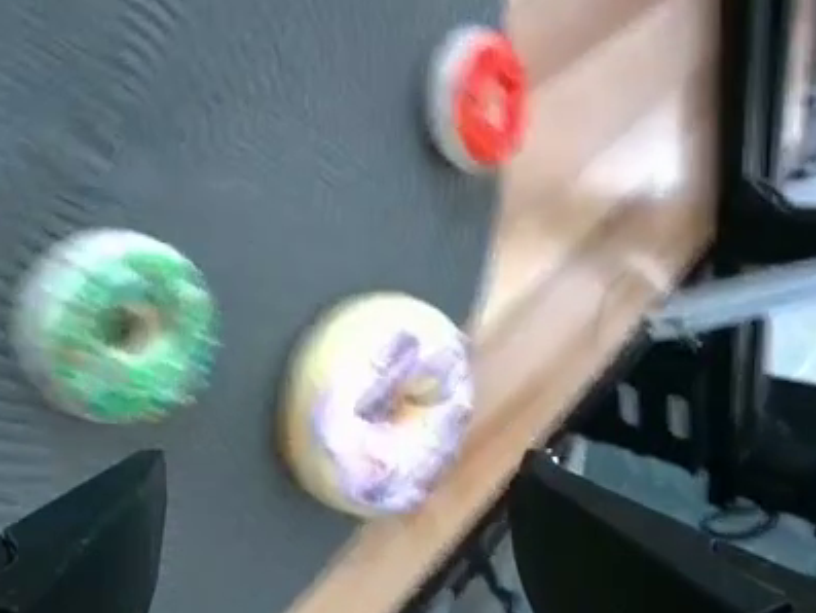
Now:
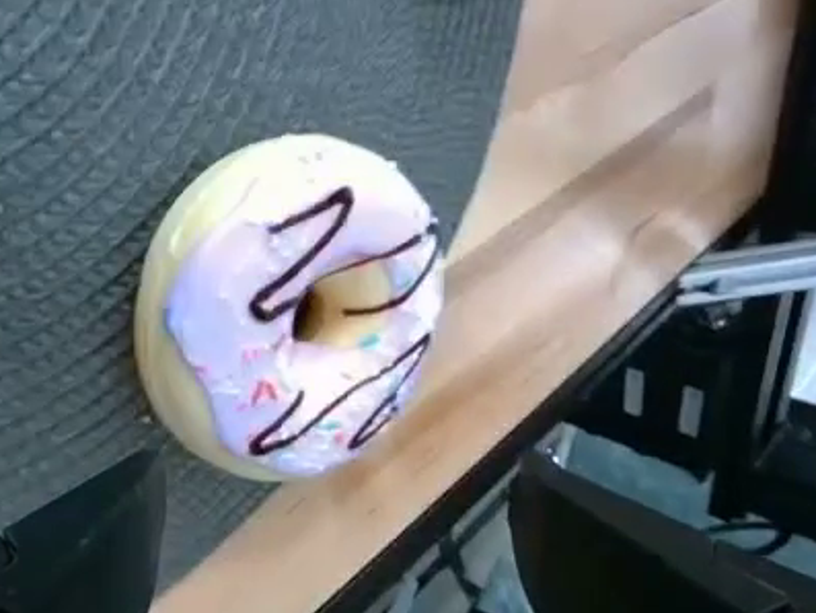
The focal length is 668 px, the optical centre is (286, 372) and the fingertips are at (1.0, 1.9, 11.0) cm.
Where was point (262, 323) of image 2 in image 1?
[368, 421]
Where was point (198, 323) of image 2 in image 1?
[332, 426]
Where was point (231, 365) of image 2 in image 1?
[353, 449]
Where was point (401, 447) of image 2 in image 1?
[449, 479]
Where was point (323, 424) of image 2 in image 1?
[404, 477]
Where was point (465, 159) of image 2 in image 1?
[477, 278]
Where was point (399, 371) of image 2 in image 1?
[451, 437]
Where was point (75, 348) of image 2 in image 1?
[257, 445]
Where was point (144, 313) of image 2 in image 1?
[295, 420]
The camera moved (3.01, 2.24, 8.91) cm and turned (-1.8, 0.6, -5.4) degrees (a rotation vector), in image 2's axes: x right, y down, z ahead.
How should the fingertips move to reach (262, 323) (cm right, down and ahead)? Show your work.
In image 1: (368, 421)
Lens distortion: small
Corrected for the turn = (368, 421) rotated by (1.8, -0.6, 5.4) degrees = (357, 407)
Disparity in x = 357 - 262 = 95 px
Pixels from centre = 357 - 286 = 71 px
Depth = (focal length * move right - pixels from centre * move ahead) / disparity = (668 * 3.01 - 71 * 8.91) / 95 = (2010.68 - 632.61) / 95 = 1378.07 / 95 = 14.5 cm
Right of the camera = (x - centre x) * depth / focal length = (262 - 286) * 14.5 / 668 = -0.5 cm
Down from the camera = (y - centre y) * depth / focal length = (323 - 372) * 14.5 / 668 = -1.1 cm
From the fingertips = (right, down, depth) - fingertips = (-0.5, -1.1, 14.5) - (1.0, 1.9, 11.0) = (-1.5, -3.0, 3.5) cm
Is that point where the fingertips would close? no
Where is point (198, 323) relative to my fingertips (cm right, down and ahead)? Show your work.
In image 1: (332, 426)
Lens distortion: small
Corrected for the turn = (332, 426) rotated by (1.8, -0.6, 5.4) degrees = (321, 409)
Disparity in x = 321 - 198 = 123 px
Pixels from centre = 321 - 286 = 35 px
Depth = (focal length * move right - pixels from centre * move ahead) / disparity = (668 * 3.01 - 35 * 8.91) / 123 = (2010.68 - 311.85) / 123 = 1698.83 / 123 = 13.8 cm
Right of the camera = (x - centre x) * depth / focal length = (198 - 286) * 13.8 / 668 = -1.8 cm
Down from the camera = (y - centre y) * depth / focal length = (323 - 372) * 13.8 / 668 = -1.0 cm
From the fingertips = (right, down, depth) - fingertips = (-1.8, -1.0, 13.8) - (1.0, 1.9, 11.0) = (-2.8, -2.9, 2.8) cm
Is that point where the fingertips would close? no
